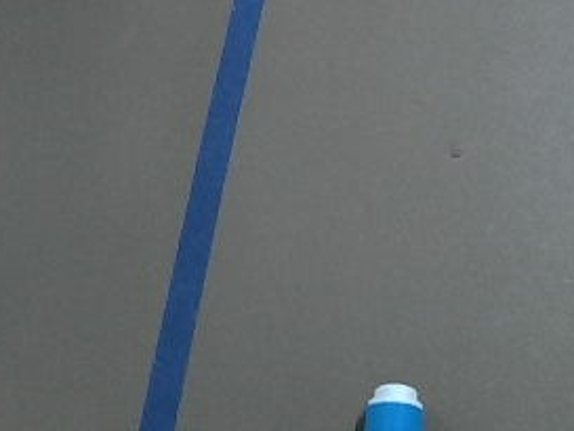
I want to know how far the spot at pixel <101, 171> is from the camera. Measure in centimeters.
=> 30.4 cm
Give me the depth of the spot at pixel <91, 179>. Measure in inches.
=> 11.9 in
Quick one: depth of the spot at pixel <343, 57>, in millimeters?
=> 315 mm
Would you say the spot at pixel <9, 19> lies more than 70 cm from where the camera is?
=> no
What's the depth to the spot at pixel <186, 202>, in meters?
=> 0.298 m
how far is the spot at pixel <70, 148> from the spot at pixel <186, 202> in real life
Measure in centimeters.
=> 4.2 cm
